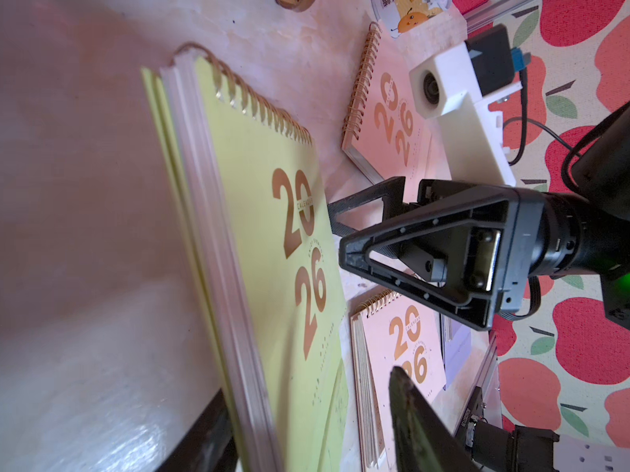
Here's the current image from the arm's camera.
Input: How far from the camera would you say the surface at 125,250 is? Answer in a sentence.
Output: The surface at 125,250 sits about 0.123m away.
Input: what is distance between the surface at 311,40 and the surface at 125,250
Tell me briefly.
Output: 0.203m
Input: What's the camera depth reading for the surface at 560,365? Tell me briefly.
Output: Roughly 0.632m from the viewpoint.
